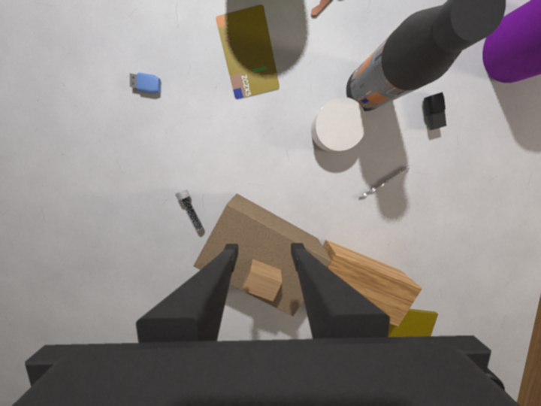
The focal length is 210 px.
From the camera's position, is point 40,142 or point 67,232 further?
point 67,232

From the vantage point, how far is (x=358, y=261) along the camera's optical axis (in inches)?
9.89

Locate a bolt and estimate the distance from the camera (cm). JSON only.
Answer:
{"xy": [189, 208], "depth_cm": 26.4}

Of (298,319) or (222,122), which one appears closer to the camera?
(222,122)

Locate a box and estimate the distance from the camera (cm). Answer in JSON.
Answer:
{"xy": [262, 246], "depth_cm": 21.8}

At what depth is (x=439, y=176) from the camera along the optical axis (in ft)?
0.882

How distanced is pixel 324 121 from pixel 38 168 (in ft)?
1.156

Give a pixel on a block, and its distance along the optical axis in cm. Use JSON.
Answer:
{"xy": [262, 280], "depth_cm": 20.0}

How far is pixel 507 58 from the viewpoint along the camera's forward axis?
8.65 inches

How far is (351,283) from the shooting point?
25.0 cm

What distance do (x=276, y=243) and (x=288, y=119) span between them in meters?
0.147

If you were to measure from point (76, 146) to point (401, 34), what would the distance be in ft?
1.152

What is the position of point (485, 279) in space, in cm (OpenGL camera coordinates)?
(30.5, -10.8, -29.9)

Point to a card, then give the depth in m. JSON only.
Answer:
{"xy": [248, 51], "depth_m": 0.238}

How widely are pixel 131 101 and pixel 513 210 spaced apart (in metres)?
0.501

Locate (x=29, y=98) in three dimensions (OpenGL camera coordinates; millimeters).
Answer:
(-282, 122, -247)

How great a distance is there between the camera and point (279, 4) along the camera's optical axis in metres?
0.229

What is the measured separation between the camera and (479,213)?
0.279 metres

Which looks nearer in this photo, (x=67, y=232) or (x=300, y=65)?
(x=300, y=65)

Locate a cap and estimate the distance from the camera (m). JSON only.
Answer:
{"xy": [339, 125], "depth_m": 0.229}

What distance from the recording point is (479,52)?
24.0 cm

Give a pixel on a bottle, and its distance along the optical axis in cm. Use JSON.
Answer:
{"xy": [422, 49], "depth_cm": 13.9}

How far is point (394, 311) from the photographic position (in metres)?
0.258
